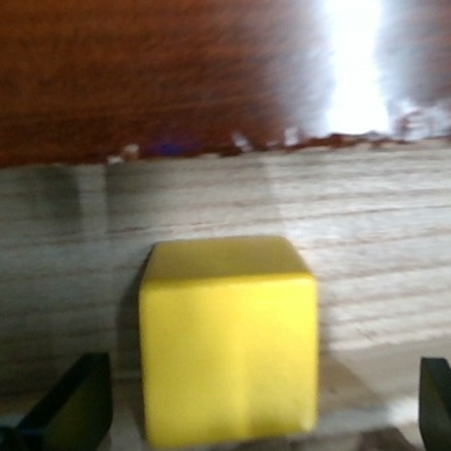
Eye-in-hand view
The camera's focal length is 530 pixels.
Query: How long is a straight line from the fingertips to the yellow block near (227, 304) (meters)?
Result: 0.028
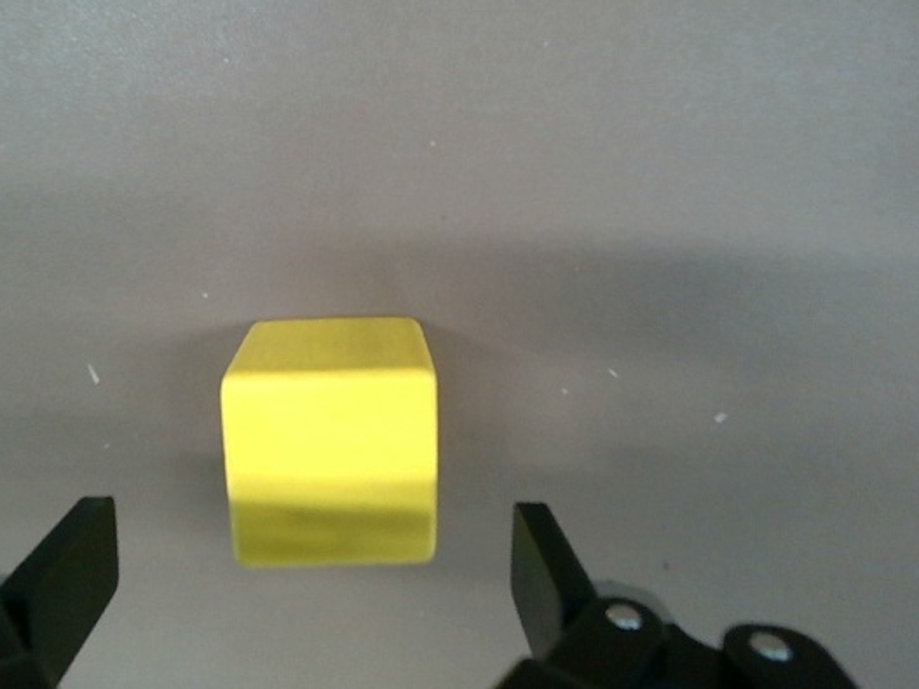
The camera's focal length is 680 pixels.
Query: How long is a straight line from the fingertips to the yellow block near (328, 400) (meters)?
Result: 0.031
